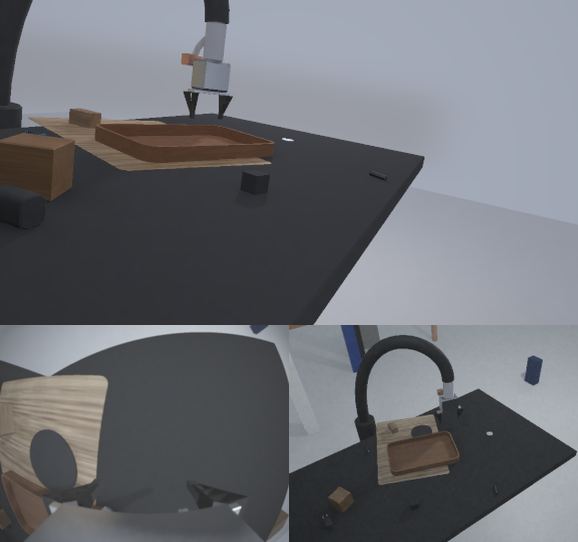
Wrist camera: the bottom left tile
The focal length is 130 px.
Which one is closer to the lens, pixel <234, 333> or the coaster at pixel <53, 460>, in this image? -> coaster at pixel <53, 460>
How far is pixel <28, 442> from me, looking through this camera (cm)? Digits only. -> 13.4
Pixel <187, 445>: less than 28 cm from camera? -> yes
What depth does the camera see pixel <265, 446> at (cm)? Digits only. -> 12.2
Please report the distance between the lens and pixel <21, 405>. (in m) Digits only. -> 0.128
